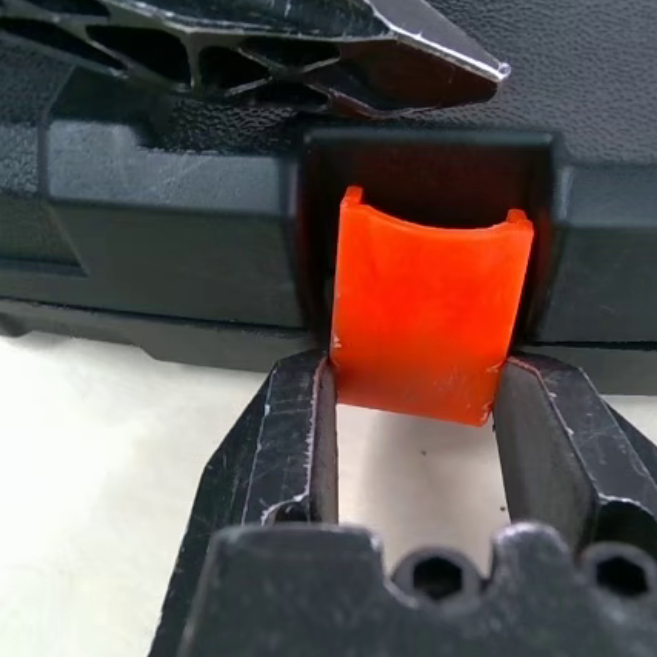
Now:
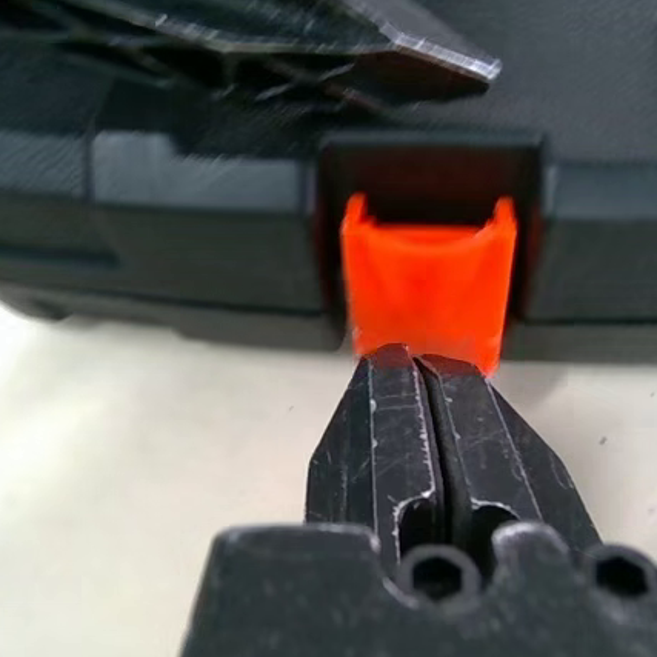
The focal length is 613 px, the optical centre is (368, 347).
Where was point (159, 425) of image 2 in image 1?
[124, 453]
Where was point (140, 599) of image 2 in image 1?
[93, 652]
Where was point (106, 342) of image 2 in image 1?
[72, 361]
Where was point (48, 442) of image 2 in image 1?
[0, 470]
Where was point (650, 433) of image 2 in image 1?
out of view
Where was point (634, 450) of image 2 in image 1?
hidden
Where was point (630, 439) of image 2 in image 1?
hidden
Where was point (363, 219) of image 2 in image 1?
moved
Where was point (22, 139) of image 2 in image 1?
out of view
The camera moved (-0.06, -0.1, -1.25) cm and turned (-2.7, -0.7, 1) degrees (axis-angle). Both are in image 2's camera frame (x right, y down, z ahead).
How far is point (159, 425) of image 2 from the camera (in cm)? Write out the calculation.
In image 1: (124, 453)
Lens distortion: small
With the camera's turn undone = (124, 453) rotated by (2.7, 0.7, -1) degrees = (136, 427)
Disparity in x = 136 - 159 = -23 px
Pixels from centre = 136 - 368 = -232 px
Depth = (focal length * move right - pixels from centre * move ahead) / disparity = (613 * (-0.06) - (-232) * (-1.25)) / (-23) = (-36.78 - 290) / (-23) = -326.78 / (-23) = 14.2 cm
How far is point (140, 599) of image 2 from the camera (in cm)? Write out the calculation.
In image 1: (93, 652)
Lens distortion: small
With the camera's turn undone = (93, 652) rotated by (2.7, 0.7, -1) degrees = (113, 620)
Disparity in x = 113 - 140 = -27 px
Pixels from centre = 113 - 368 = -255 px
Depth = (focal length * move right - pixels from centre * move ahead) / disparity = (613 * (-0.06) - (-255) * (-1.25)) / (-27) = (-36.78 - 318.75) / (-27) = -355.53 / (-27) = 13.2 cm
